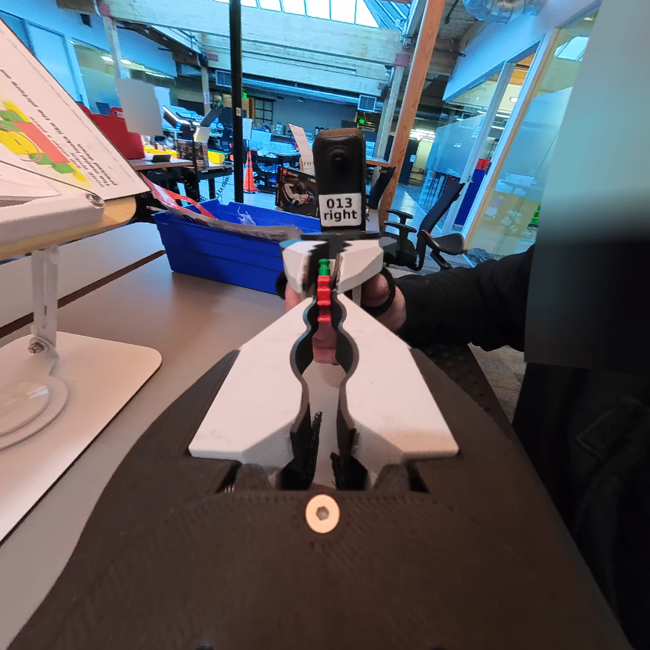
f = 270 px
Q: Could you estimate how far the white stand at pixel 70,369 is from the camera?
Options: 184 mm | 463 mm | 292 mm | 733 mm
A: 292 mm
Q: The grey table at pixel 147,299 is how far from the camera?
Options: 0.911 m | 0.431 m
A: 0.431 m
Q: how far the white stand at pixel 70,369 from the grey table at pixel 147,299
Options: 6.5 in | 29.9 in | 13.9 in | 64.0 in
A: 6.5 in
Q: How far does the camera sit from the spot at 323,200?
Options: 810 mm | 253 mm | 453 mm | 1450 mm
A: 253 mm
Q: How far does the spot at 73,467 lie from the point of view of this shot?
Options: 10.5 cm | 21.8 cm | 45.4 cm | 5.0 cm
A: 21.8 cm
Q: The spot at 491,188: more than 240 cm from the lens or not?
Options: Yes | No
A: Yes
